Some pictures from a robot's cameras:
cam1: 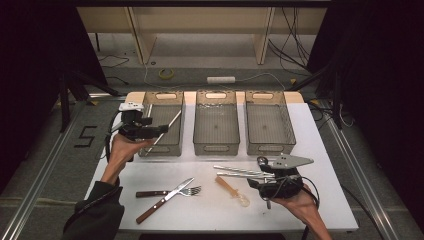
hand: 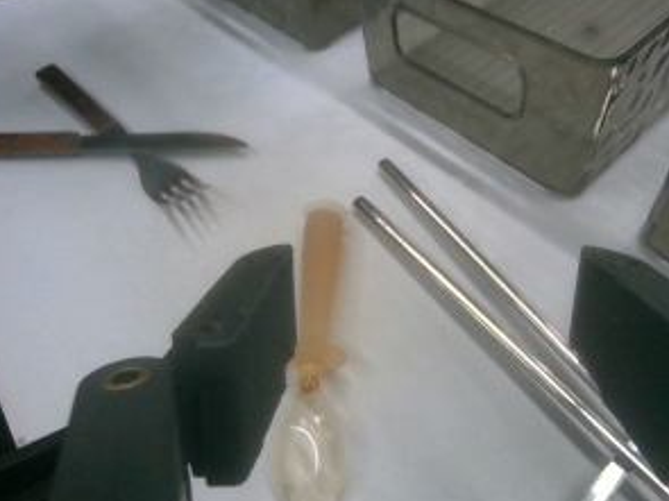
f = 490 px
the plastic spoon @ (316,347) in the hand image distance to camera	19 centimetres
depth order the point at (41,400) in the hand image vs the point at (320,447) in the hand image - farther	the point at (41,400) in the hand image
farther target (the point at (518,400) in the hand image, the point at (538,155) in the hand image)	the point at (538,155) in the hand image
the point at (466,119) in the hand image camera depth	25 centimetres
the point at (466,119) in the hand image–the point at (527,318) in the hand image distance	11 centimetres
